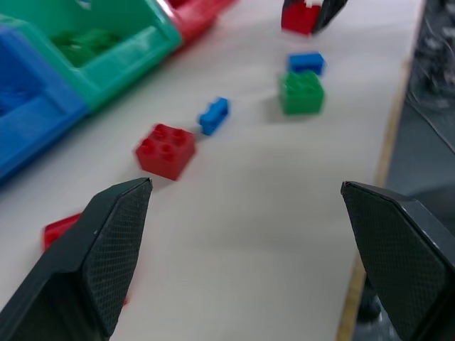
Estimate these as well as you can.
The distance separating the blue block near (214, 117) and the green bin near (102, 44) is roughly sixteen centimetres.
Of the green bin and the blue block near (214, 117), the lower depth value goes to the blue block.
